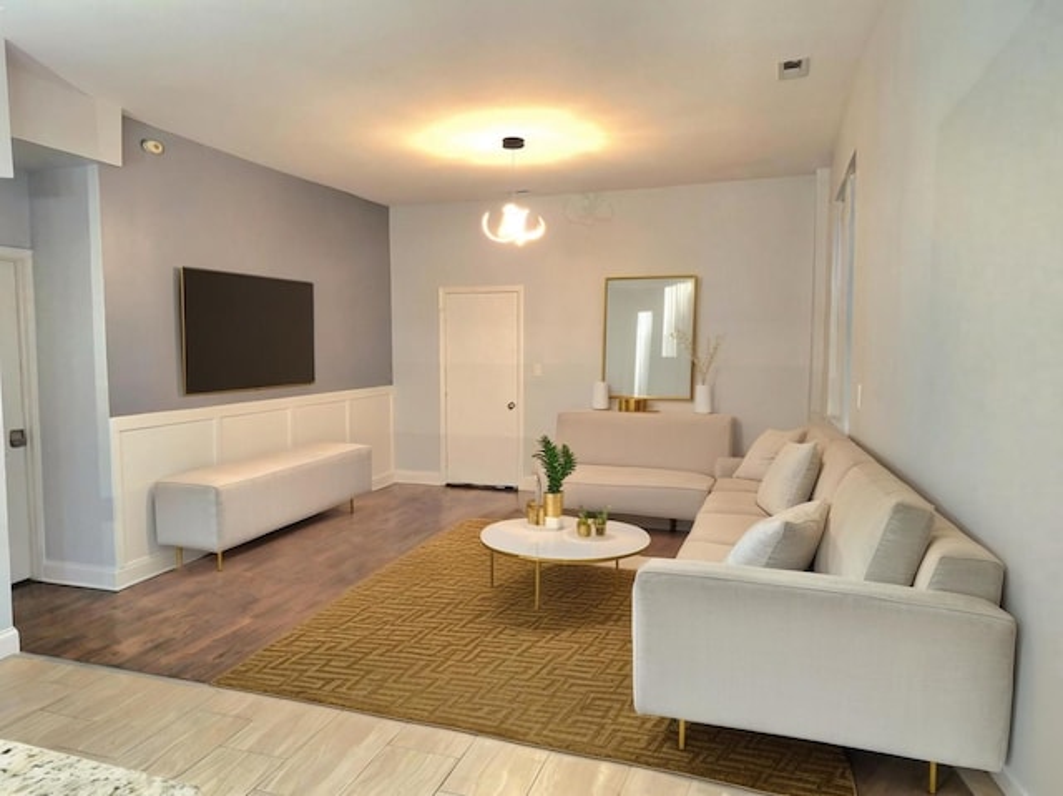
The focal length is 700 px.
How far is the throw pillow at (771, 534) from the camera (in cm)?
241.3
